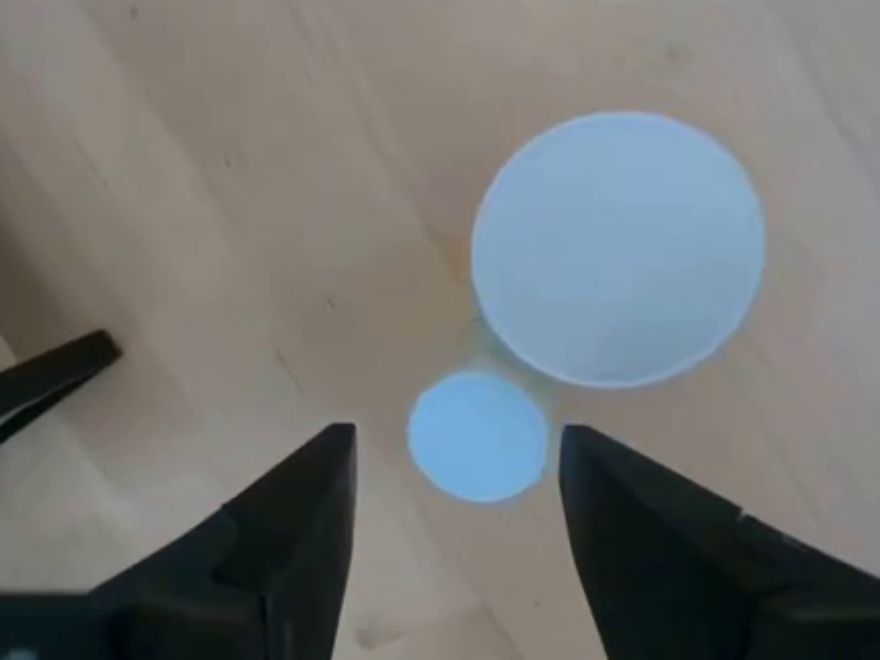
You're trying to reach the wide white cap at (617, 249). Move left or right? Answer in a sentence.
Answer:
Relative to the end effector, the wide white cap at (617, 249) falls on the right.
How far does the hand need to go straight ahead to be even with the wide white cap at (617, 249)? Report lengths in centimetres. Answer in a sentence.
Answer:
In the gripper's forward direction, the gap from the tips to the wide white cap at (617, 249) measures 0.9 cm.
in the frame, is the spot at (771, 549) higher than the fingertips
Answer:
No.
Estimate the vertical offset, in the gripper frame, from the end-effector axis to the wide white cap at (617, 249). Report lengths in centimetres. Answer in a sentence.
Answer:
The up/down offset of the wide white cap at (617, 249) from the tool axis, in the tool frame, is 3.1 cm up.
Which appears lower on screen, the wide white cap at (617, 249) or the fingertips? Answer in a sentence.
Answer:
In the photo, the fingertips appear lower than the wide white cap at (617, 249).
